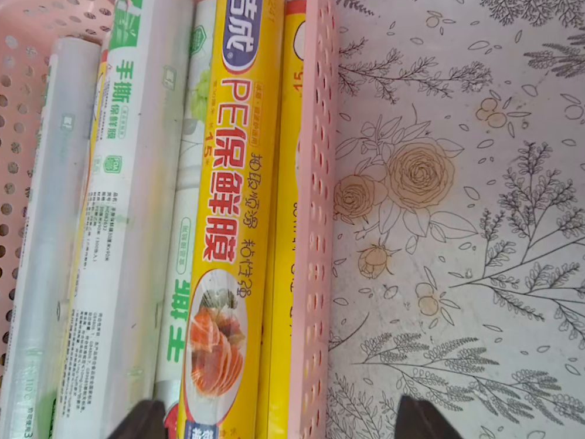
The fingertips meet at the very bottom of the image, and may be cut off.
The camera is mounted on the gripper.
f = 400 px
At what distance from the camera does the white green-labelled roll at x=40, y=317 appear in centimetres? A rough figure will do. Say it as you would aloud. twenty-nine centimetres
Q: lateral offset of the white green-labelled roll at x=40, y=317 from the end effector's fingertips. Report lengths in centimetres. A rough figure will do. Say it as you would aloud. left by eighteen centimetres
